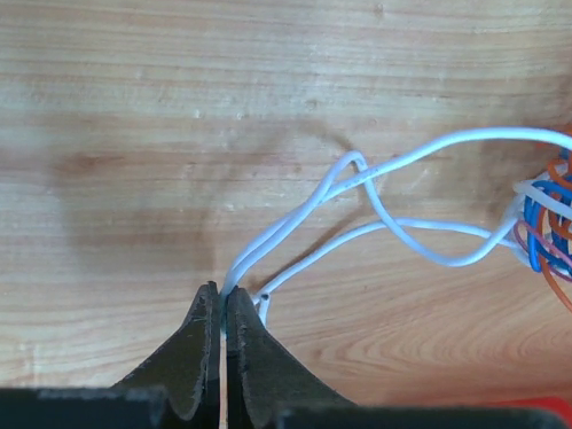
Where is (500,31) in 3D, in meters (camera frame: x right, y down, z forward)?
(0.060, -0.051, 0.149)

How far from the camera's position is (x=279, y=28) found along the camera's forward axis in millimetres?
129

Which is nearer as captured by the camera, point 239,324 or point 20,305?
point 239,324

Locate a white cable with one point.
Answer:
[412, 157]

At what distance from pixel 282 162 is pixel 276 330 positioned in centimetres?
6.6

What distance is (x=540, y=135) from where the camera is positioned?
15.4 cm

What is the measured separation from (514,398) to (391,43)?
0.192 metres

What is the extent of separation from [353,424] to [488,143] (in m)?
0.153

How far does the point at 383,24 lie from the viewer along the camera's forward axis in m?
0.137

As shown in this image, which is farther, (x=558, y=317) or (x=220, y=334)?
(x=558, y=317)

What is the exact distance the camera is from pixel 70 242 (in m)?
0.139

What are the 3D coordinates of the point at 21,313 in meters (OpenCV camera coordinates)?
(-0.083, 0.031, 0.145)

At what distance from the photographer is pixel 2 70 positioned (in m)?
0.113

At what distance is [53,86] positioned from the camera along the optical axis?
0.387 feet

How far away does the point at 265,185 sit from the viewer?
150 millimetres

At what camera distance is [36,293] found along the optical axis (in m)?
0.143

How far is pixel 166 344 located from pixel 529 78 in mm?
133
